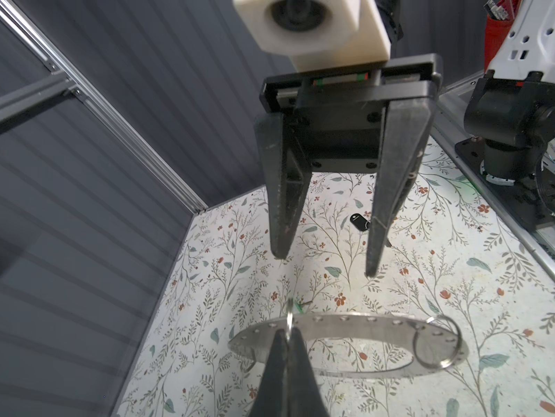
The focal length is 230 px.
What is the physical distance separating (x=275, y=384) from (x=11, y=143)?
2.211 ft

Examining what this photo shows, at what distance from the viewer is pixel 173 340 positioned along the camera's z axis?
494 mm

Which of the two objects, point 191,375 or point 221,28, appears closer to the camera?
point 191,375

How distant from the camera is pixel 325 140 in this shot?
0.526ft

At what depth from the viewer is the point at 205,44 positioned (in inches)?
21.30

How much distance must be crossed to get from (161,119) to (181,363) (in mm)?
569

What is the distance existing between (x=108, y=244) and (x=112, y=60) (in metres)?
0.412

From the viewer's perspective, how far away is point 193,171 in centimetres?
78.0

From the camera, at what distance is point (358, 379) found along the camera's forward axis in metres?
0.292

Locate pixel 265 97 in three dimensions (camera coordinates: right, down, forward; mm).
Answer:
(-7, -67, 151)

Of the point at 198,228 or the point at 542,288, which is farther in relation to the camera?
the point at 198,228

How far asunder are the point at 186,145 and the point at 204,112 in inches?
4.87

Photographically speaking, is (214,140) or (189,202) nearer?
(214,140)

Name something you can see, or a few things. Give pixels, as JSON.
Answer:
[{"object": "keyring", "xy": [349, 322]}]

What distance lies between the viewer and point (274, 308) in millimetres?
420

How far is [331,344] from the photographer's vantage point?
0.334 metres

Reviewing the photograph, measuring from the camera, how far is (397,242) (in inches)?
14.91

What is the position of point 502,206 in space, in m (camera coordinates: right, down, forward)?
(0.332, -0.003, 0.330)
